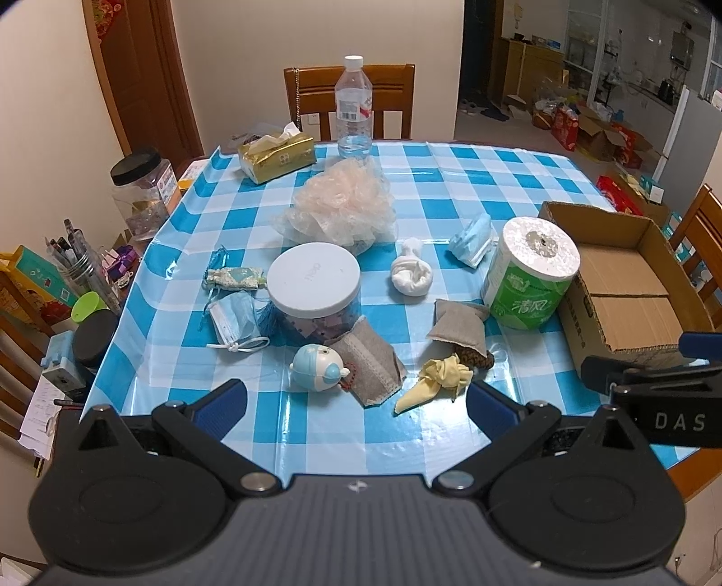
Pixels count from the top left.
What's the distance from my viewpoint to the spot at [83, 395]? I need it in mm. approx. 303 millimetres
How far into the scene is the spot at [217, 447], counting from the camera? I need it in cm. approx. 7.1 centimetres
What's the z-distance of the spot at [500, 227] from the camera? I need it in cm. approx. 50.6 centimetres
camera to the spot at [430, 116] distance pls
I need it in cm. approx. 200.9 centimetres
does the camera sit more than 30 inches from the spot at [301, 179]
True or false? false
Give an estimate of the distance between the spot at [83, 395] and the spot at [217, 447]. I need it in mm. approx. 392 millimetres
